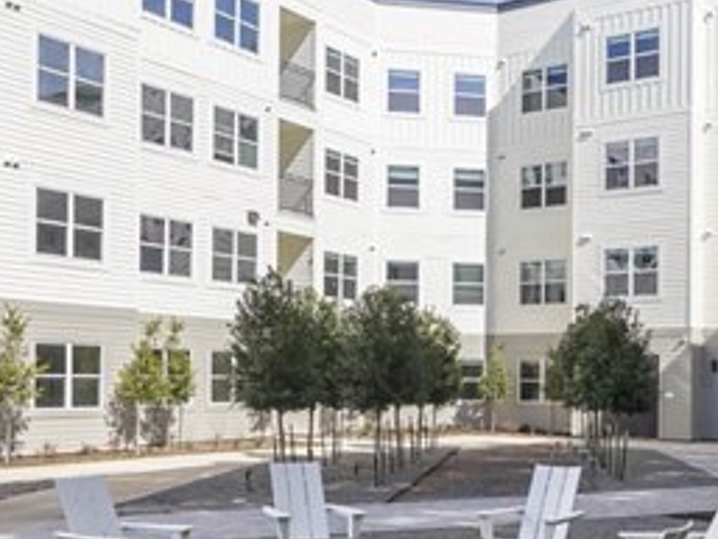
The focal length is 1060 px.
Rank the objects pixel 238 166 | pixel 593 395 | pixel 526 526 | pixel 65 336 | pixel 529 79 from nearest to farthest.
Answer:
pixel 526 526 < pixel 593 395 < pixel 65 336 < pixel 238 166 < pixel 529 79

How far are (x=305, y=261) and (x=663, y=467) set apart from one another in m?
14.0

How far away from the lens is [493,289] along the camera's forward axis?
3474cm

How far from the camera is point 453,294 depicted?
34.6m

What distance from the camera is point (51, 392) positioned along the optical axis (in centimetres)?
2376

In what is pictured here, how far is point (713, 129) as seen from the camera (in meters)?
29.7

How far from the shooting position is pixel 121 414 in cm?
2520

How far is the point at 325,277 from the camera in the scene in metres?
32.2

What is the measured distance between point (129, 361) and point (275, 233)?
6.46 metres

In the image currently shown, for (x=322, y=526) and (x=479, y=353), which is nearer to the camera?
(x=322, y=526)

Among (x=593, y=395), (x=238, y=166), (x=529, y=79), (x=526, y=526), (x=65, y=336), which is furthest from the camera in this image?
(x=529, y=79)

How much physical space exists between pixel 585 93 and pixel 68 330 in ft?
55.3

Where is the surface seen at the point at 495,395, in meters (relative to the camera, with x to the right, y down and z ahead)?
(4.35, 3.98, 33.12)

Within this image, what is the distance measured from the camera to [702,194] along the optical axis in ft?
97.3

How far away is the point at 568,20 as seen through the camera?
3357 centimetres

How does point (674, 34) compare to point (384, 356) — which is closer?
point (384, 356)

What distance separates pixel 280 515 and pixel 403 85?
2692 centimetres

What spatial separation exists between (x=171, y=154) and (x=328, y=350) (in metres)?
9.30

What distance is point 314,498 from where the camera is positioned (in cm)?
1013

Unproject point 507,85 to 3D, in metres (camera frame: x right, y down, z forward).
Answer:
(4.92, -6.05, 35.08)

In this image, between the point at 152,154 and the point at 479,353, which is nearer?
the point at 152,154

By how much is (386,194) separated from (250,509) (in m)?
20.6

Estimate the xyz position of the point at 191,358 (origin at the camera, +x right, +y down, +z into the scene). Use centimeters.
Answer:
(-420, 229, 2725)
